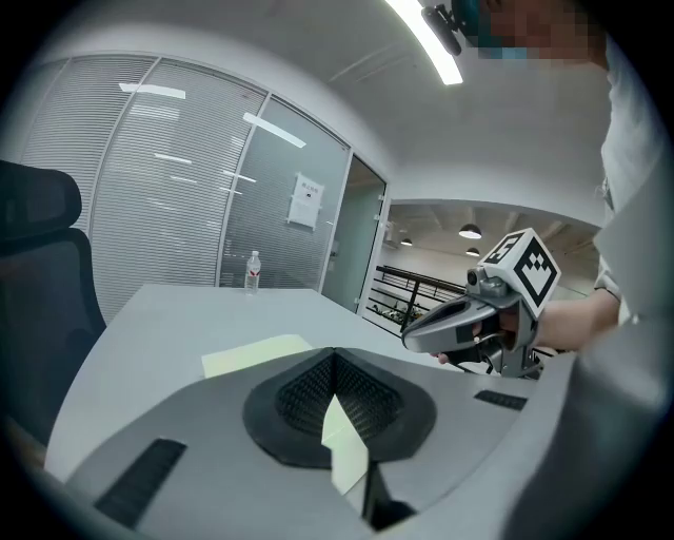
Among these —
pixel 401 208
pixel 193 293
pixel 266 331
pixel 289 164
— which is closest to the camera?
pixel 266 331

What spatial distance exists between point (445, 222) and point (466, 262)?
1.50 metres

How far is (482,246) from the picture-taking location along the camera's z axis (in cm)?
369.6

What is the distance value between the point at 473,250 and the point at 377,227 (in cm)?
386.2

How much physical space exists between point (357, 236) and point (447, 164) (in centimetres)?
170.7

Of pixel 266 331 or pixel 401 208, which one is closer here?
pixel 266 331

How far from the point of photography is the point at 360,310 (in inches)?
97.76

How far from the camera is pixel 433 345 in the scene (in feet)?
0.46

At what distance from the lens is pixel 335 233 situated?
190.9 centimetres

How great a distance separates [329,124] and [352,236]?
136.8 centimetres

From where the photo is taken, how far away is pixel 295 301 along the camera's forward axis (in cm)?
82.5

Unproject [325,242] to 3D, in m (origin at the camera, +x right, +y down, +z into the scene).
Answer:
(-0.106, -0.321, 1.715)

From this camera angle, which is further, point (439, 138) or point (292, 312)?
point (439, 138)

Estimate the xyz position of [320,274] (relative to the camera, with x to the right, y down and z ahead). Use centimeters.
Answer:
(-16.8, 3.8, 177.5)

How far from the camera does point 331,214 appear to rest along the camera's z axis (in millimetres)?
1674

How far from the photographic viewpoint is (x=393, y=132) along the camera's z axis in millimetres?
2025

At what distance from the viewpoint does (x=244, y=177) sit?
3.407ft

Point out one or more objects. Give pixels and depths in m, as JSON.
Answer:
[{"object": "folder", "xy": [253, 354], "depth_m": 0.293}]
